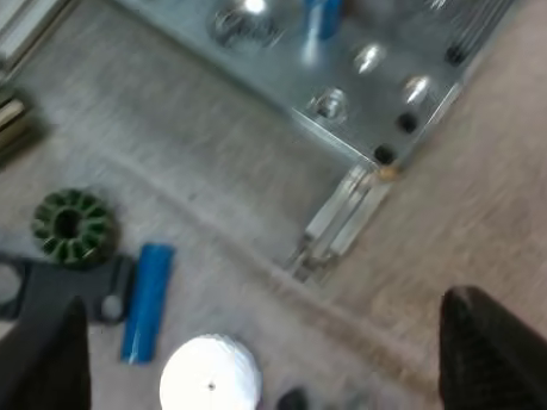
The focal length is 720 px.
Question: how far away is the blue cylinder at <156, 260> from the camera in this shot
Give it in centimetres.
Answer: Its depth is about 40.3 centimetres.

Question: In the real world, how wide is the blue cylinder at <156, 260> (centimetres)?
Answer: Maybe 1.8 centimetres.

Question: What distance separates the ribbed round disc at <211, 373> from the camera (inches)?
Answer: Looks like 14.7 inches.

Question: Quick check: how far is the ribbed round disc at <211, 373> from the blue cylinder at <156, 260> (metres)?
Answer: approx 0.068 metres

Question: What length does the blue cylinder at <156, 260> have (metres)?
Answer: It's 0.064 metres long.

